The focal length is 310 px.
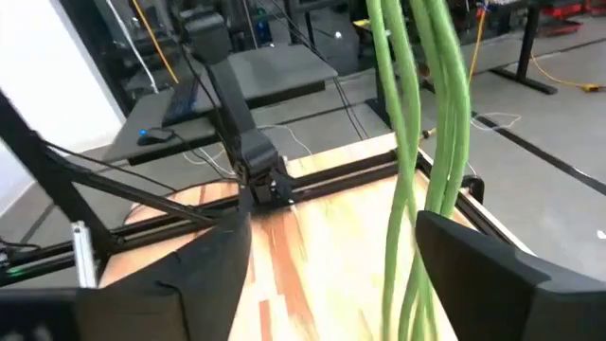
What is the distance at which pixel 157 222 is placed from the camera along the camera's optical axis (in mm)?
701

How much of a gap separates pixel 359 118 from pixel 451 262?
289.5 cm

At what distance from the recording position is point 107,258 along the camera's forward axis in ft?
2.149

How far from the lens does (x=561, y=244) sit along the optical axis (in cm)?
146.5

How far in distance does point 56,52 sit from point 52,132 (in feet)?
2.402

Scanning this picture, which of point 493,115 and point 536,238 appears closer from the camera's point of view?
point 536,238

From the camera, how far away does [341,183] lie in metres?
0.711

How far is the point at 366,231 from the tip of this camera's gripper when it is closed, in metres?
0.502

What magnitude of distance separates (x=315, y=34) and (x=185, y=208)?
10.526 ft

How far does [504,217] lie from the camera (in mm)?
1652

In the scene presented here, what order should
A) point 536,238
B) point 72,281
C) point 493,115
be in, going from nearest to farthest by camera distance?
point 72,281 < point 536,238 < point 493,115

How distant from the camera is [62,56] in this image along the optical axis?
2786 mm

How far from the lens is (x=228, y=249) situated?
0.081m

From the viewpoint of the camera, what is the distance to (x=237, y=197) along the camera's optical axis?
2.381 feet

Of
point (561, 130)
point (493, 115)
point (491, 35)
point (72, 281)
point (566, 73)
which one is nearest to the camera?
point (72, 281)

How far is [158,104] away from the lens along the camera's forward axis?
122.5 centimetres

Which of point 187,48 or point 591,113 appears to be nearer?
point 187,48

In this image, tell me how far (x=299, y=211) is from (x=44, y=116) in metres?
3.286

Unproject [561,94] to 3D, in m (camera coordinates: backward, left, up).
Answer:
(-2.599, -2.162, 0.656)

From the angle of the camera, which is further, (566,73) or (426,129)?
(566,73)

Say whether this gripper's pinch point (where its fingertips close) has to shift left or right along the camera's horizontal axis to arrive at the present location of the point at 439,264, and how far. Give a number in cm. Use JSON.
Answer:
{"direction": "right", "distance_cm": 2.8}

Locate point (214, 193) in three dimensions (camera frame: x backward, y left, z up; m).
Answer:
(-0.781, 0.241, -0.059)

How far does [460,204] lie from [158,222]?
652 millimetres

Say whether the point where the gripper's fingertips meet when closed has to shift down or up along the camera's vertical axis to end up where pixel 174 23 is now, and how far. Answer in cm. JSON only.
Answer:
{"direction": "up", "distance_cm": 26.2}

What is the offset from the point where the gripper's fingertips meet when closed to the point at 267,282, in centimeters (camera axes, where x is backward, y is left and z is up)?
(-42.8, 8.3, -17.8)

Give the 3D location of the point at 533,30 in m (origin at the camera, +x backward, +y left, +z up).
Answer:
(-2.679, -1.986, 1.238)

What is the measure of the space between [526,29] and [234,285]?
350.8cm
